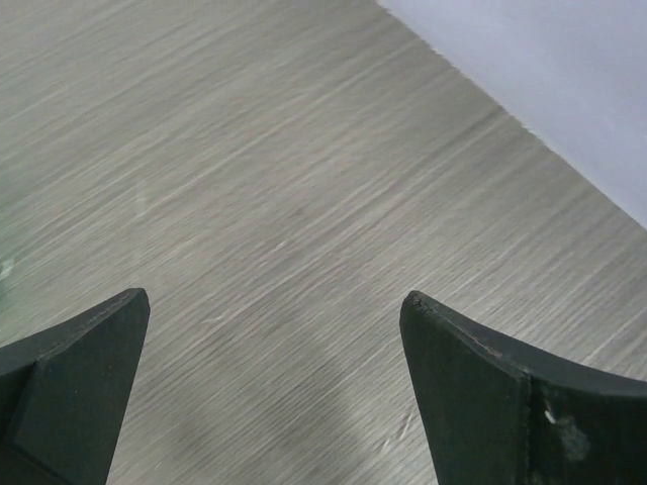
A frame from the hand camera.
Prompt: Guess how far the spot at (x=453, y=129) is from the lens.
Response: approx. 30.5 centimetres

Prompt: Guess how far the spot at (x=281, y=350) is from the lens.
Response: approx. 24.0 centimetres

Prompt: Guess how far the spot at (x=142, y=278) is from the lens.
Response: approx. 25.1 centimetres

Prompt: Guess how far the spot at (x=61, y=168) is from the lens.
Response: approx. 27.8 centimetres

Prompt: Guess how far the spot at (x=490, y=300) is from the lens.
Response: approx. 25.8 centimetres

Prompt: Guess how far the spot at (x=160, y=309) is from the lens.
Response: approx. 24.5 centimetres

